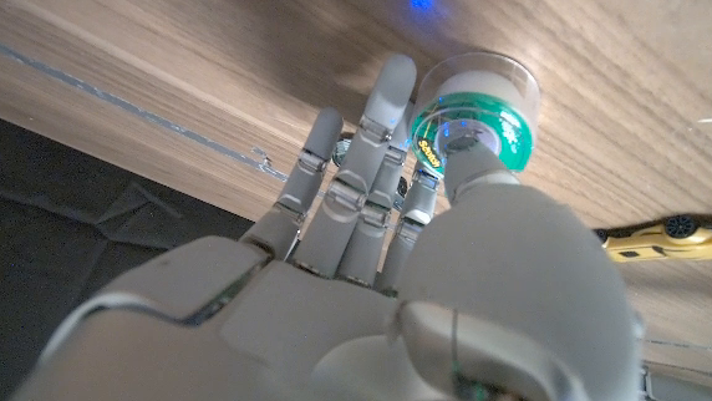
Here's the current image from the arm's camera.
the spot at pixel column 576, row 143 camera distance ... 5 inches
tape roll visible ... Yes
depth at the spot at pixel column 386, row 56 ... 5 inches
